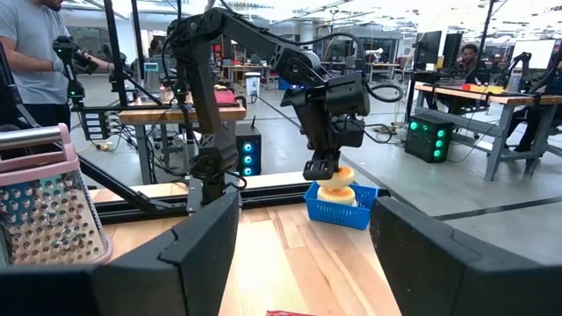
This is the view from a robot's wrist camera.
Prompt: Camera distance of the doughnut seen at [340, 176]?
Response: 61.7cm

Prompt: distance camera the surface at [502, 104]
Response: 263.5cm

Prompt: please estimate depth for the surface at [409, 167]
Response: 319.4cm

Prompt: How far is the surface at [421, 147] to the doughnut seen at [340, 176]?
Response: 318.1cm

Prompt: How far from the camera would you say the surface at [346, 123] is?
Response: 54.9cm

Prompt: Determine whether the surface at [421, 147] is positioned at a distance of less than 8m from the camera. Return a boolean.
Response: True

